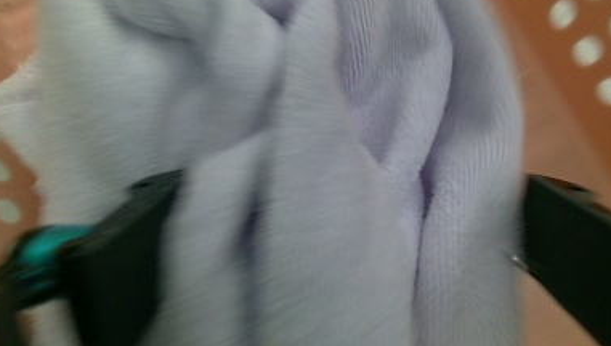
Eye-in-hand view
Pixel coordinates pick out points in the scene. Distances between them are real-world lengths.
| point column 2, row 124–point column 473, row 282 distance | 14.3 centimetres |
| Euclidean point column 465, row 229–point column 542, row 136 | 7.5 centimetres |
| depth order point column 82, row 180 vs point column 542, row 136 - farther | Point column 542, row 136 |
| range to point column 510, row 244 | 8.7 centimetres |
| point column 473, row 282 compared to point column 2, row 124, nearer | Point column 473, row 282 |
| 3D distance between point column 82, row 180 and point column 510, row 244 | 10.9 centimetres |
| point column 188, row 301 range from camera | 7.7 centimetres |
